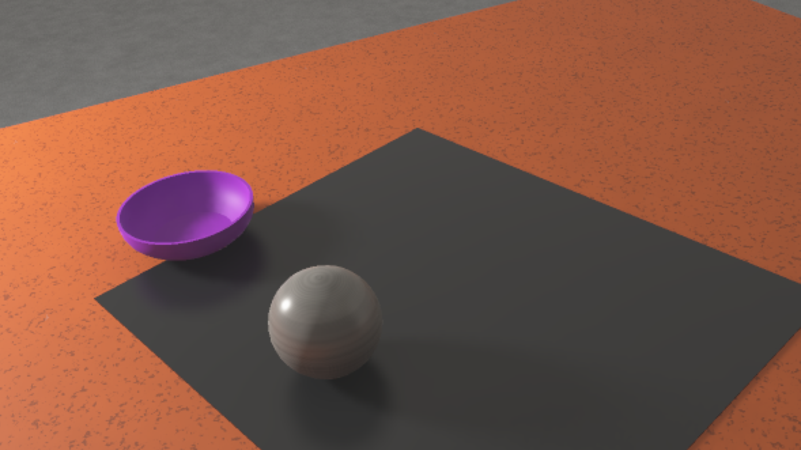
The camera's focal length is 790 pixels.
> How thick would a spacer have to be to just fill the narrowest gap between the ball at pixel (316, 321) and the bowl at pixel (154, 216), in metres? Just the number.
0.102
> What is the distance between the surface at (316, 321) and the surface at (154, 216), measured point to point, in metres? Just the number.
0.245
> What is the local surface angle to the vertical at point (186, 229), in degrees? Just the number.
90
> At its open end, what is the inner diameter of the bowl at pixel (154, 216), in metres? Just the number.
0.096
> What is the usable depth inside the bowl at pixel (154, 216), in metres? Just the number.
0.026
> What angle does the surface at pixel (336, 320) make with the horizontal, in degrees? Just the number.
51
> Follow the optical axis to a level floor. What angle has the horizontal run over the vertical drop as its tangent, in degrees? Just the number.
56
